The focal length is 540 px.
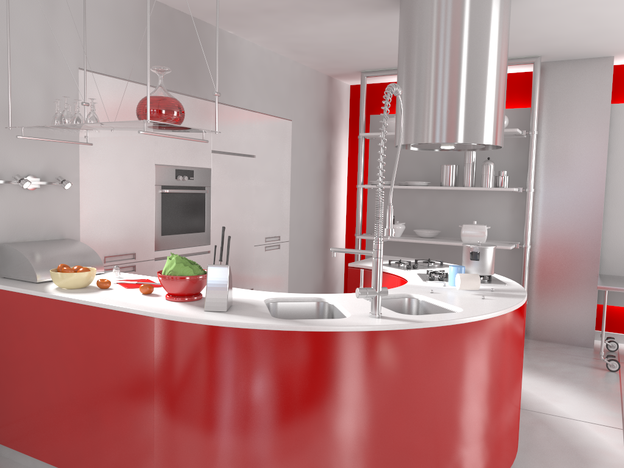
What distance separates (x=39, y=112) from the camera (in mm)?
2913

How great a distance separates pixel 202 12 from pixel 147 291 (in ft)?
7.56

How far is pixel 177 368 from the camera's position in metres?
2.06

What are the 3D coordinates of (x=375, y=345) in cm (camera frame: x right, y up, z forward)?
(23, -41, 199)

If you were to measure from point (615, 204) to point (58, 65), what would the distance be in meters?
4.55

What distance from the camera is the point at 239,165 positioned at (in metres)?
4.51

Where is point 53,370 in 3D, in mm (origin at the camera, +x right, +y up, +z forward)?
(-1155, -608, 2413)

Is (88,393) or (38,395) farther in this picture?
(38,395)

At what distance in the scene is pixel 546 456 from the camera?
286 cm

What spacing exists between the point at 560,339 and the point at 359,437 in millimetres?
3721

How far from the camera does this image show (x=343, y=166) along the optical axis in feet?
20.6

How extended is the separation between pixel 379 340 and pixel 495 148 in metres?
1.89

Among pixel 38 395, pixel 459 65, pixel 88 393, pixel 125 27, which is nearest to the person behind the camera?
pixel 88 393

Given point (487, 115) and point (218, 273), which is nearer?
point (218, 273)

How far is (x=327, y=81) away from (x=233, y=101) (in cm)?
172

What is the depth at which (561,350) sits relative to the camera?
15.8ft

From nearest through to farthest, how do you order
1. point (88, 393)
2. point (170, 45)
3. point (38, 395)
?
point (88, 393), point (38, 395), point (170, 45)

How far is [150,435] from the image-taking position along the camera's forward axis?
2146 mm

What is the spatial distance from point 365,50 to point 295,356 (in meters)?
3.50

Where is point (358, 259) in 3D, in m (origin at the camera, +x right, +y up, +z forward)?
(0.48, -0.27, 5.68)

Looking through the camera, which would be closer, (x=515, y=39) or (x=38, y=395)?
(x=38, y=395)

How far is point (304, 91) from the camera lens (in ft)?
17.7

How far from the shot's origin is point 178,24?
12.4 feet
